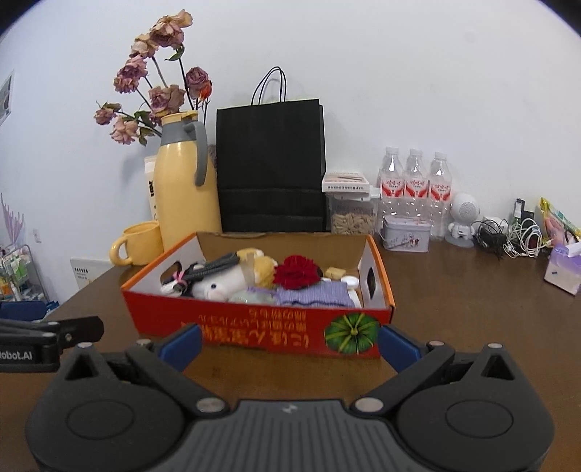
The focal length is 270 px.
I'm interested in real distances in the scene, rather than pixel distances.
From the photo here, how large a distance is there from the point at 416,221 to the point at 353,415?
0.589m

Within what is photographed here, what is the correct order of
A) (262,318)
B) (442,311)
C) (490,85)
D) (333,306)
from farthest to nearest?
(490,85)
(442,311)
(333,306)
(262,318)

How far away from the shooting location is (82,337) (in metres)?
0.137

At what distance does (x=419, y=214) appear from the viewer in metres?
0.606

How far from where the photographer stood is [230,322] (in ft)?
0.937

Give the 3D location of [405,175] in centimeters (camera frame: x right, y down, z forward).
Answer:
(28.1, -21.4, 59.7)

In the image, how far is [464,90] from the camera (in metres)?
0.488

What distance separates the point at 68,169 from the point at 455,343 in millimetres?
1402

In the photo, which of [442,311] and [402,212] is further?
[402,212]

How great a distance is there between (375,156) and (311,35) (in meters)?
0.374

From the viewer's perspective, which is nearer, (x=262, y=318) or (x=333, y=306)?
(x=262, y=318)

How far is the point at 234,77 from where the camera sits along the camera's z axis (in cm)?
60.0

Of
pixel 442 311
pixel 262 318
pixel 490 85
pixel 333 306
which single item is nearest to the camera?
pixel 262 318

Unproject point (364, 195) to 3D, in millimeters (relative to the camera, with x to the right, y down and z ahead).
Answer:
(150, -137, 526)

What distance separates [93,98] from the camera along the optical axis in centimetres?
68.0

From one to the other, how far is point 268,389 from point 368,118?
632 mm

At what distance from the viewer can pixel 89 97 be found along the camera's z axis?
67.9cm

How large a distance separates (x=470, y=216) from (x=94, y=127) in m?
1.277

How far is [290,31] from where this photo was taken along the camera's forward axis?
51.7 cm

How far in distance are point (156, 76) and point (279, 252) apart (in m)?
0.701

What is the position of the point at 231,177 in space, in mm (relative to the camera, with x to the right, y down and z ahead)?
(-141, -203, 612)

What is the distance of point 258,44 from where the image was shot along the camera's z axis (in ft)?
1.796
